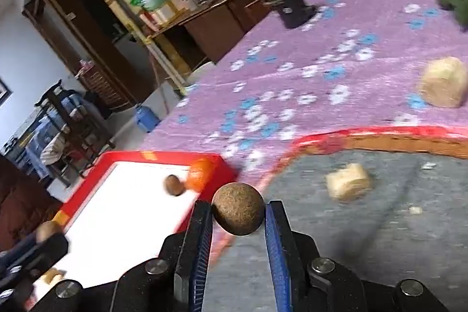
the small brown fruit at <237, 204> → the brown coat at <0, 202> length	1069 millimeters
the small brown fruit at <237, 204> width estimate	23 millimeters
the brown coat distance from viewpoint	775 millimeters
